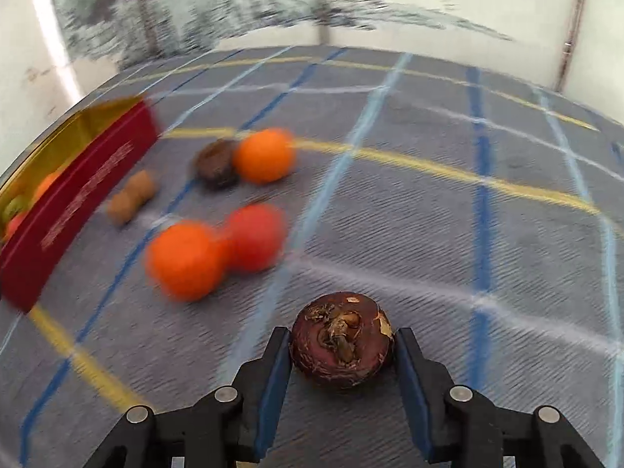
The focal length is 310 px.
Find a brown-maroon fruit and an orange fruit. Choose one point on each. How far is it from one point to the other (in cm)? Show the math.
Brown-maroon fruit: at (342, 336), depth ~ 10.1 cm
Orange fruit: at (264, 158), depth ~ 18.5 cm
Difference across the image ~ 10.3 cm
Depth difference = 18.5 - 10.1 = 8.4 cm
Total distance = sqrt(difference across the image**2 + depth difference**2) = sqrt(10.3**2 + 8.4**2) = 13.3 cm
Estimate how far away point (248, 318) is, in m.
0.145
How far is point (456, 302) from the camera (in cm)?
14.6
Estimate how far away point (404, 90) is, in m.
0.301
